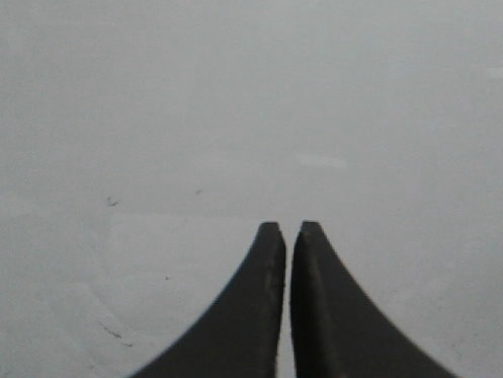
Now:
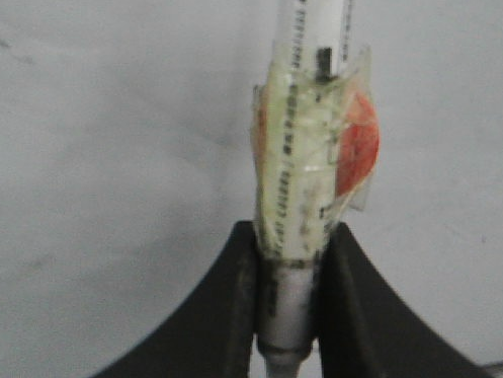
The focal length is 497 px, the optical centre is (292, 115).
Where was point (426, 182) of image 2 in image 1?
out of view
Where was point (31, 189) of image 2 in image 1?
out of view
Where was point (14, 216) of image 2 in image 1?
out of view
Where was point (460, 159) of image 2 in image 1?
out of view
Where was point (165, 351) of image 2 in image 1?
on the gripper
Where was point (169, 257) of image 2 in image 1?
out of view
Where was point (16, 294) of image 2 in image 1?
out of view
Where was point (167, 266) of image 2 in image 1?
out of view
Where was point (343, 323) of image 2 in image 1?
on the gripper
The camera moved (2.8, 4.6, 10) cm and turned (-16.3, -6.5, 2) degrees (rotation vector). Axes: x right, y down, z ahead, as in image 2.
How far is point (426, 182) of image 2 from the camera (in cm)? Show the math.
Same point in image 1: out of view, so can't triangulate
Depth ~ 15.9 cm
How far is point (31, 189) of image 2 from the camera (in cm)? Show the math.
Same point in image 1: out of view, so can't triangulate
Depth ~ 12.8 cm
